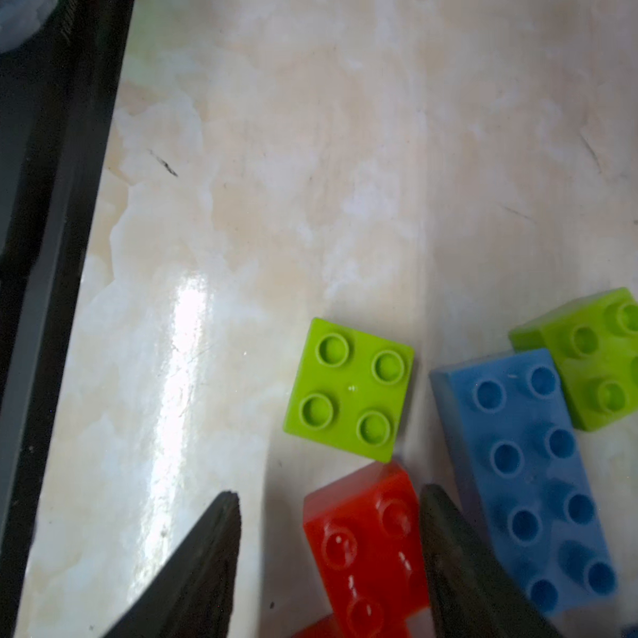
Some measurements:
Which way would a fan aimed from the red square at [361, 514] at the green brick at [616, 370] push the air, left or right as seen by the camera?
Right.

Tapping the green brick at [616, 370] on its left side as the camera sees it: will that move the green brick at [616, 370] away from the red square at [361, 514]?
Yes.

